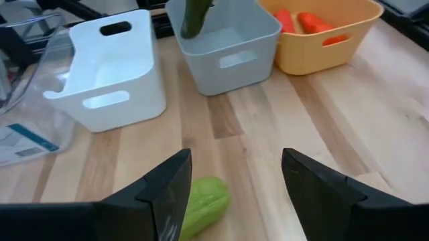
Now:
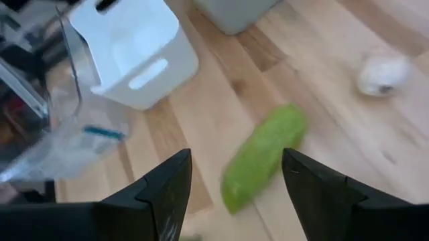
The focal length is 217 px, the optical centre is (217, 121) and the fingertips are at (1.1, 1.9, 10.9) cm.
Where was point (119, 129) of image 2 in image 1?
[58, 140]
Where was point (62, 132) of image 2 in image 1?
out of view
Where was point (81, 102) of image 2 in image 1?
[22, 98]
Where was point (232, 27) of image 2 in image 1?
[207, 89]
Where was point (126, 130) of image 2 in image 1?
[65, 144]
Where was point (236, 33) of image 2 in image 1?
[208, 95]
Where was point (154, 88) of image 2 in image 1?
[108, 115]
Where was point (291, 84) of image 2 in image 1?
[235, 160]
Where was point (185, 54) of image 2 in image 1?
[150, 96]
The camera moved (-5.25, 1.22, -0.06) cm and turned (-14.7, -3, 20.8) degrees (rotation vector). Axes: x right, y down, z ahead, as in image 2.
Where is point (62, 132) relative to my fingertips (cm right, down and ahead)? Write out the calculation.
Match in image 1: out of view, so can't triangulate
Depth ≈ 23.8 cm
Right of the camera ≈ -17.3 cm
Down from the camera ≈ 1.2 cm
From the fingertips = (right, down, depth) - fingertips = (-17.3, 1.2, 23.8) - (1.1, 1.9, 10.9) = (-18.4, -0.7, 12.9) cm
Would the fingertips close on that exact spot? no
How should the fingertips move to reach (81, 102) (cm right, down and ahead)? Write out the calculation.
Match in image 1: (22, 98)
Lens distortion: small
Corrected for the turn = (22, 98) rotated by (14.7, 3, -20.8) degrees = (33, 112)
Disparity in x = 33 - 81 = -48 px
Pixels from centre = 33 - 217 = -184 px
Depth = (focal length · move right - pixels from centre · move ahead) / disparity = (217 · (-5.25) - (-184) · (-0.06)) / (-48) = (-1139.25 - 11.04) / (-48) = -1150.29 / (-48) = 24.0 cm
Right of the camera ≈ -15.2 cm
Down from the camera ≈ -2.2 cm
From the fingertips = (right, down, depth) - fingertips = (-15.2, -2.2, 24.0) - (1.1, 1.9, 10.9) = (-16.3, -4.1, 13.1) cm
Would the fingertips close on that exact spot? no
